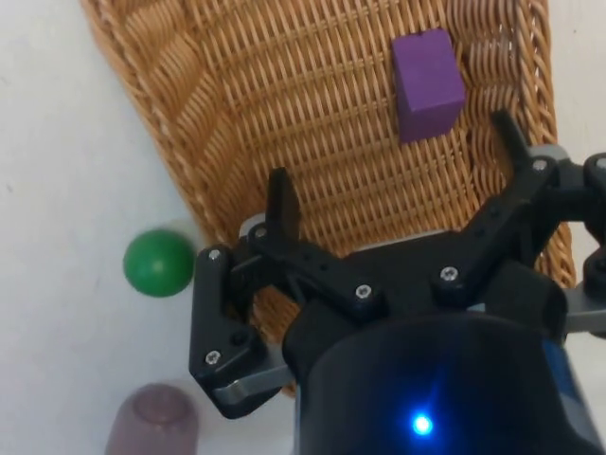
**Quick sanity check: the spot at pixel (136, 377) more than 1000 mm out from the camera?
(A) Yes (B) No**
(B)

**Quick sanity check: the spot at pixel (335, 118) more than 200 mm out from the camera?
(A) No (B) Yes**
(B)

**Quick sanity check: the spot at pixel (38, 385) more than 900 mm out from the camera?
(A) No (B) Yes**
(A)

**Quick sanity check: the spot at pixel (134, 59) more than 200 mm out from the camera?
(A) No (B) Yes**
(B)

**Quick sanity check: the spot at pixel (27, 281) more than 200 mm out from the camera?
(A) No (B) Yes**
(B)

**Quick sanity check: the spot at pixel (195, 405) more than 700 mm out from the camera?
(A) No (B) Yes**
(A)

